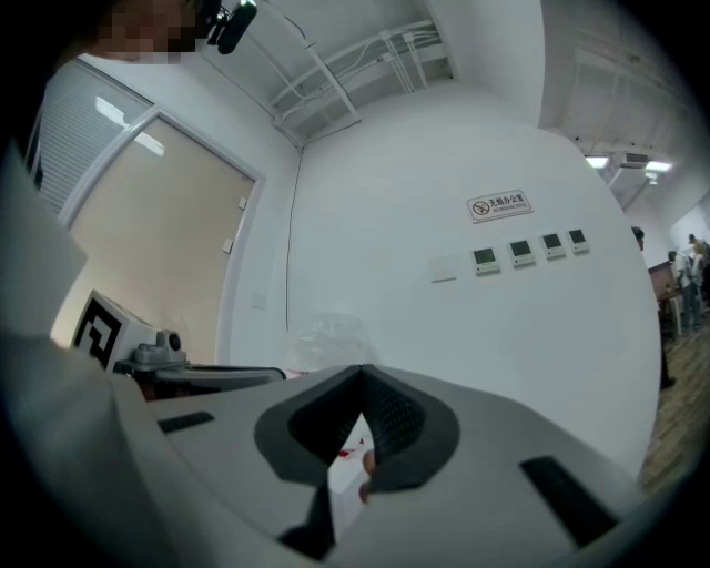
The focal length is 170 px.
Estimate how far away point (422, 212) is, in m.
0.650
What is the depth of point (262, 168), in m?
1.085
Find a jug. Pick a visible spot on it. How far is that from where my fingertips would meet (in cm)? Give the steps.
Where the fingertips would meet: pixel (348, 361), depth ≈ 10.7 cm
Jug: pixel (325, 337), depth ≈ 42.3 cm
Ahead = object depth − fingertip depth = 42.3 − 10.7 = 31.6 cm
Right of the fingertips ≈ -8.0 cm
Down from the fingertips ≈ 9.1 cm
Distance = √(ahead² + right² + down²) = √(31.6² + (-8.0)² + 9.1²) = 33.8 cm
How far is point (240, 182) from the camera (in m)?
0.944
